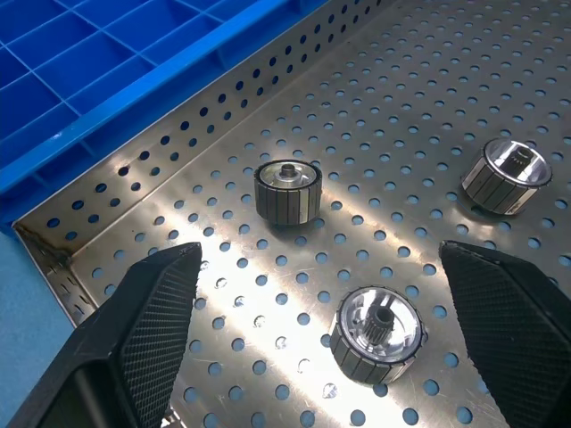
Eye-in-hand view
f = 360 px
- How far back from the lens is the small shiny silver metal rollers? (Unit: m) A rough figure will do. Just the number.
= 0.19
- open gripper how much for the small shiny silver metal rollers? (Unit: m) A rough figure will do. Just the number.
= 0.04
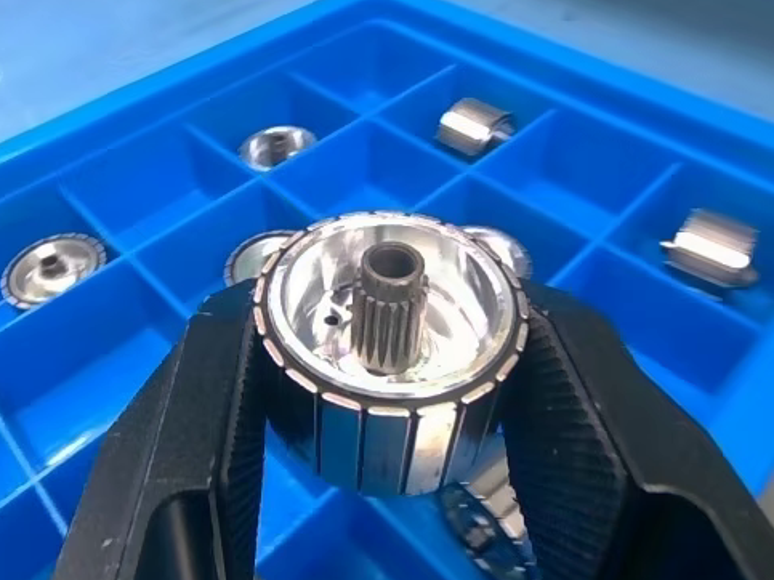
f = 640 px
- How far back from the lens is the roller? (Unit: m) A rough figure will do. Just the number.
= 0.08
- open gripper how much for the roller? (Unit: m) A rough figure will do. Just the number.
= 0.03
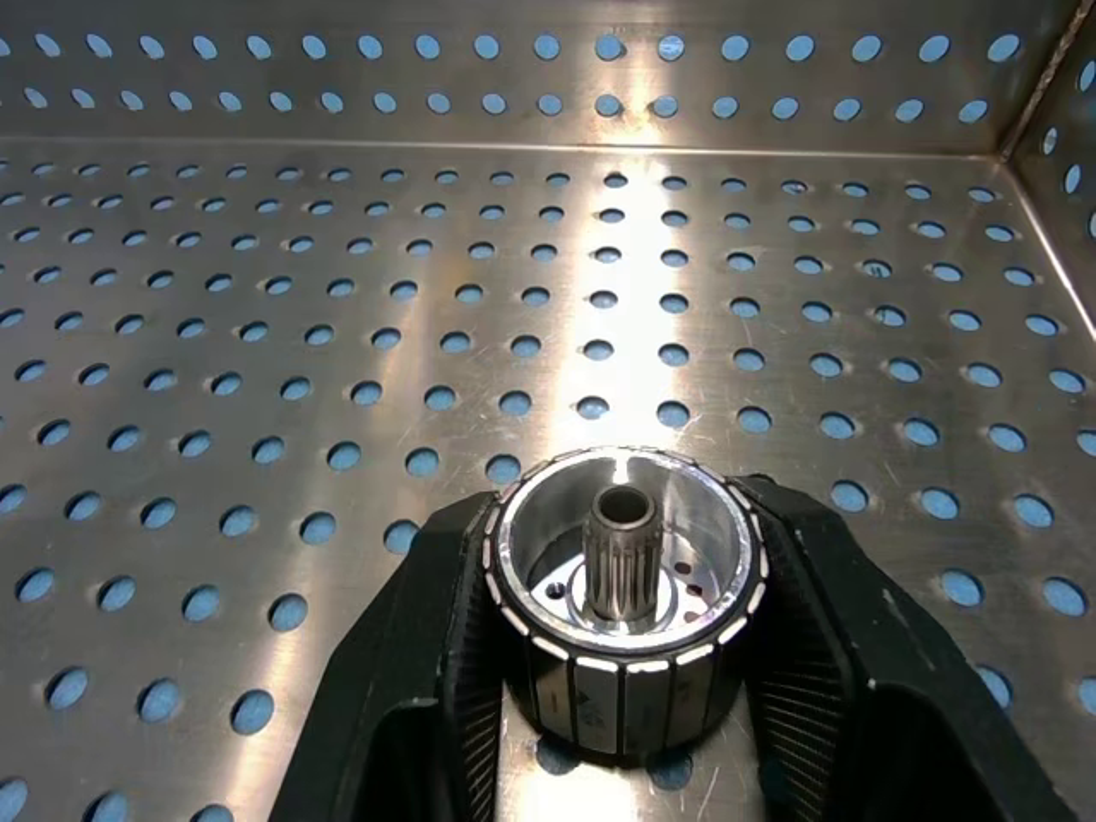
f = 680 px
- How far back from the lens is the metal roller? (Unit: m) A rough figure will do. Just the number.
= 0.08
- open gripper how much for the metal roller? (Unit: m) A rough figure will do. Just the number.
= 0.03
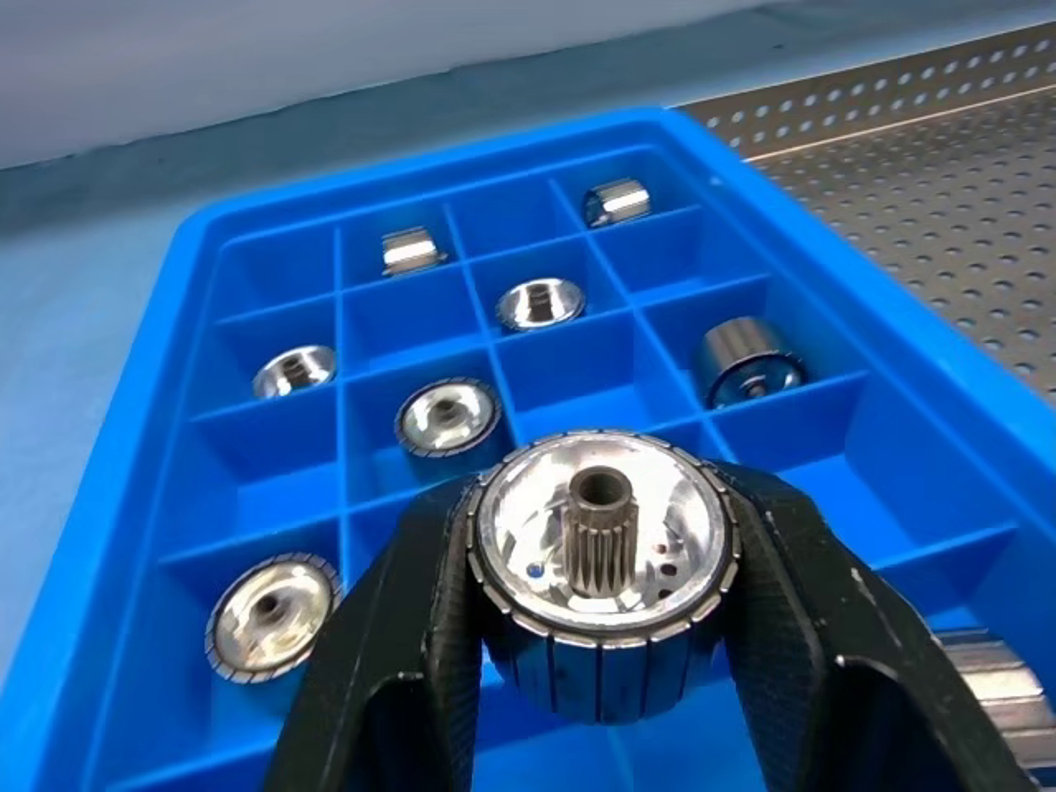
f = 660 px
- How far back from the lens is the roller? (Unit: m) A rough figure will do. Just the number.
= 0.08
